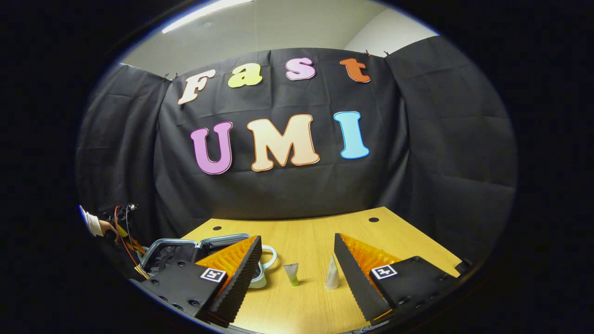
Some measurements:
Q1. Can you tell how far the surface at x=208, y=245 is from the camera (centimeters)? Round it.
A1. 47

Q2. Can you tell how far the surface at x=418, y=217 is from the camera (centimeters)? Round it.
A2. 77

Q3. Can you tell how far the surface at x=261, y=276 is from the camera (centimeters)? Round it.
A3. 31

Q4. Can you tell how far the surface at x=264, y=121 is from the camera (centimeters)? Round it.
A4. 80

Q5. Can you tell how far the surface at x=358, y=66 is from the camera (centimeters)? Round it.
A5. 83

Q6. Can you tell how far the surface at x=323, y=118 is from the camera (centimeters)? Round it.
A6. 82

